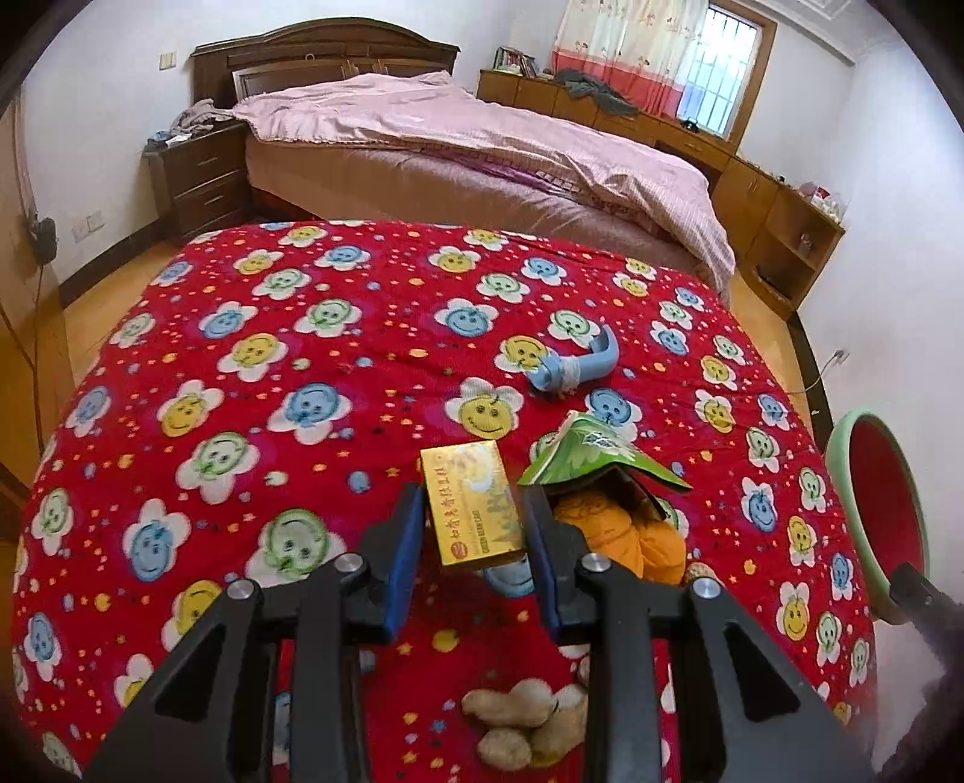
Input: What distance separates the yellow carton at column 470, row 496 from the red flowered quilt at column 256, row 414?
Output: 0.118 m
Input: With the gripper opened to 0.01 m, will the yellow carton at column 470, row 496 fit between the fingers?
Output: Nope
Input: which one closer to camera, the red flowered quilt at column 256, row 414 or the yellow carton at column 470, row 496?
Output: The yellow carton
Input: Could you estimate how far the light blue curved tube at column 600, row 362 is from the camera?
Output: 0.201 m
